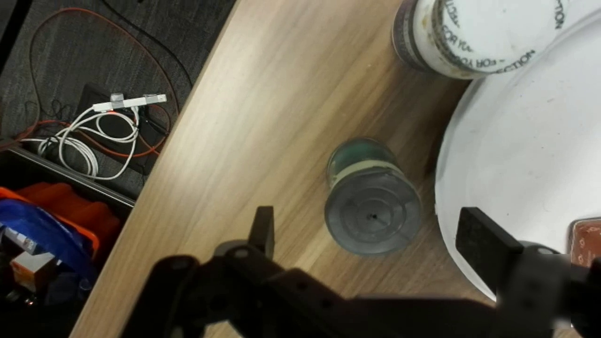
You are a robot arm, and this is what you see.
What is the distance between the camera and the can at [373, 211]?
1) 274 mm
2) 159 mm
2
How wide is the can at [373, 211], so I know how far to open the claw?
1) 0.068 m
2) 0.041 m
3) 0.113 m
2
